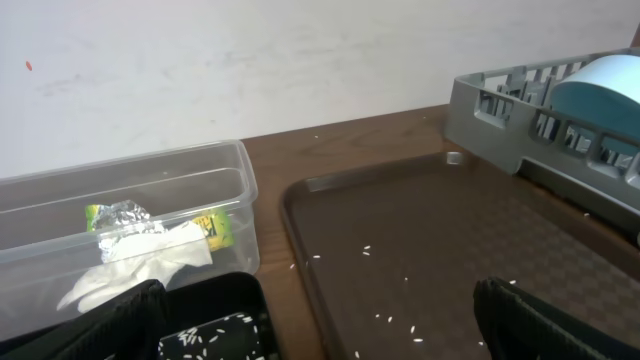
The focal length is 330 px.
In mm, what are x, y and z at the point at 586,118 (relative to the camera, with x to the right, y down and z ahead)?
(288, -68, 351)

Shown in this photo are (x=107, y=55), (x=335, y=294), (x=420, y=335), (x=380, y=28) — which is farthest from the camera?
(x=380, y=28)

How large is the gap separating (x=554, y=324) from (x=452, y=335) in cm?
21.6

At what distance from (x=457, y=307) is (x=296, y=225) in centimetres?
18.7

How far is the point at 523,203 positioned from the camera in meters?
0.39

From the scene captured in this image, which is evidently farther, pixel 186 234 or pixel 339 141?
pixel 339 141

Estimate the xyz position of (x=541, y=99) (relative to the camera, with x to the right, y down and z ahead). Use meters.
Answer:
(0.400, -0.148, 0.588)

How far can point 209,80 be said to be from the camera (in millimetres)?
542

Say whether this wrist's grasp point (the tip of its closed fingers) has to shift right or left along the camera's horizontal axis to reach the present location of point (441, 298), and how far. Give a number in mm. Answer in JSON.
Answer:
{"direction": "right", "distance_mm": 105}

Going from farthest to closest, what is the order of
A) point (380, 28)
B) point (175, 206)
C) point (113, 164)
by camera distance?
point (380, 28), point (175, 206), point (113, 164)

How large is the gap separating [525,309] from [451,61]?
69.1cm

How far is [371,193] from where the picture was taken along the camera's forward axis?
1.403ft

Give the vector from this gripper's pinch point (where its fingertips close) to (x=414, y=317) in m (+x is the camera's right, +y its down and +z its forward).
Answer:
(0.078, 0.080, 0.174)

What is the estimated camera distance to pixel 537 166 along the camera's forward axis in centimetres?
41.2

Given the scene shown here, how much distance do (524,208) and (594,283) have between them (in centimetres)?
11.3

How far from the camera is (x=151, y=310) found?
88 millimetres

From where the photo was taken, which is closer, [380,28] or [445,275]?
[445,275]

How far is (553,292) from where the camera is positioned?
0.28 meters

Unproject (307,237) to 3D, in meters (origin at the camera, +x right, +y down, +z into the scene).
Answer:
(-0.016, 0.063, 0.360)

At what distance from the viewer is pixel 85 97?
0.50m

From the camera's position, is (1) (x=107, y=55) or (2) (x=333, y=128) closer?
(1) (x=107, y=55)

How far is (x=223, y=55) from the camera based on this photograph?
1.742 ft

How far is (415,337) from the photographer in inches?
9.98

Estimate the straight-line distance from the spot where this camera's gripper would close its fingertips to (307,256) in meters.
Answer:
0.24

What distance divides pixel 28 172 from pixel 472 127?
2.352ft

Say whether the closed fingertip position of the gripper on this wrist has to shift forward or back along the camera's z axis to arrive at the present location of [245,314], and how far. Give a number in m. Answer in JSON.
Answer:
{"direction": "forward", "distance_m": 0.183}

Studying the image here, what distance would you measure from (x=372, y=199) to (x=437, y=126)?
28.0 centimetres
